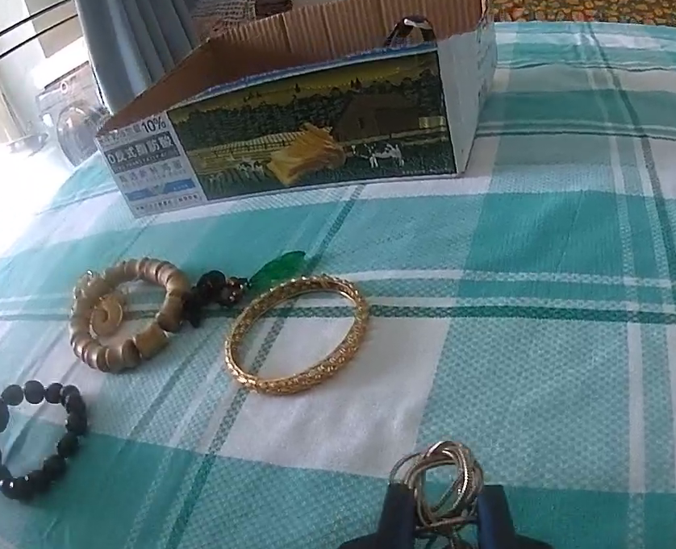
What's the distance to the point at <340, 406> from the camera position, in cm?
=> 18 cm
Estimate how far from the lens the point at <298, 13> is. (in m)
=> 0.43 m
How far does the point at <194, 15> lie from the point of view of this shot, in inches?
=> 87 in
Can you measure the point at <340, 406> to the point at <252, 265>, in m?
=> 0.12 m
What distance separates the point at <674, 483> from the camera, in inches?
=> 5 in
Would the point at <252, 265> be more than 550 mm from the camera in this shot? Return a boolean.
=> false
